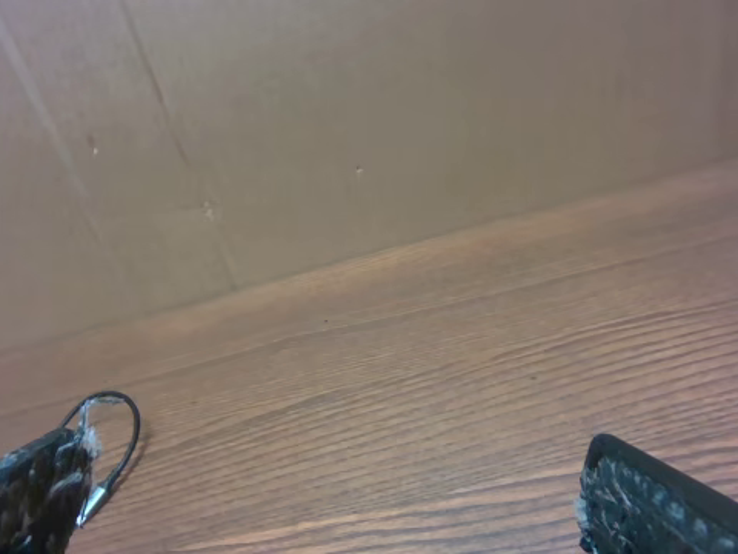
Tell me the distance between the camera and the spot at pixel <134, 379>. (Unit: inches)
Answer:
I'd estimate 20.2 in.
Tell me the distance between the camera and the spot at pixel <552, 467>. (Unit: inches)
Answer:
I'd estimate 11.7 in.
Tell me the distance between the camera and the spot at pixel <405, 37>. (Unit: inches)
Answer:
I'd estimate 21.1 in.
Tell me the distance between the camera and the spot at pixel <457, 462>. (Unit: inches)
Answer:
I'd estimate 12.4 in.
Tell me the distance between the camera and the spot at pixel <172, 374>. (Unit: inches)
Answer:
I'd estimate 19.7 in.
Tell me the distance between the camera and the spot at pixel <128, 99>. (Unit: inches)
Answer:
I'd estimate 21.4 in.
